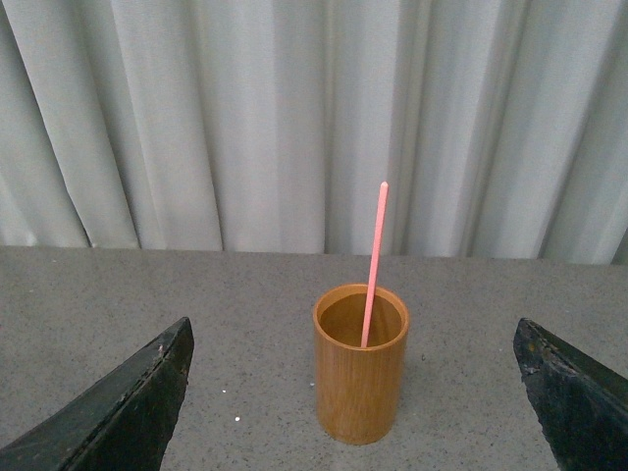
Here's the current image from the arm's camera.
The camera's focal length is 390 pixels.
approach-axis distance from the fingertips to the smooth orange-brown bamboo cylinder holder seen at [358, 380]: 140 mm
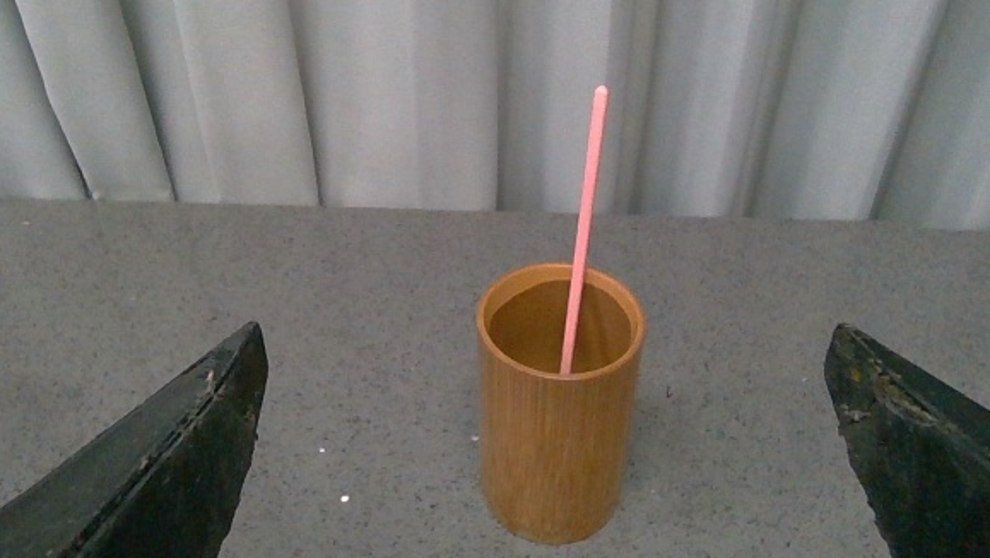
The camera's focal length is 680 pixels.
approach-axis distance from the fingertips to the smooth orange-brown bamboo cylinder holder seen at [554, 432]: 140 mm
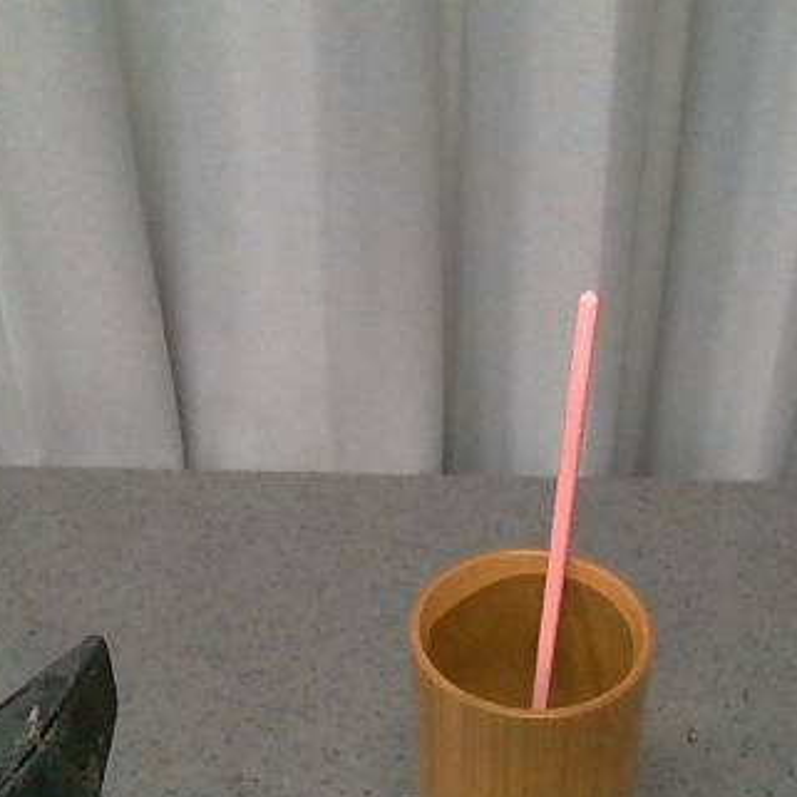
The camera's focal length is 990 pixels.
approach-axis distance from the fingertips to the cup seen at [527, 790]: 141 mm
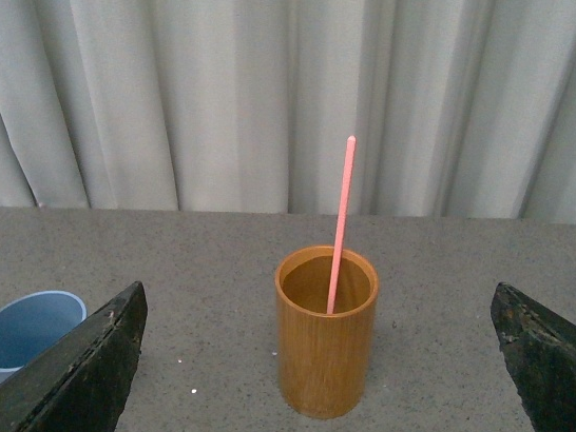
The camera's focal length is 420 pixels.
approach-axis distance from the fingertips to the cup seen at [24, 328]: 170 mm
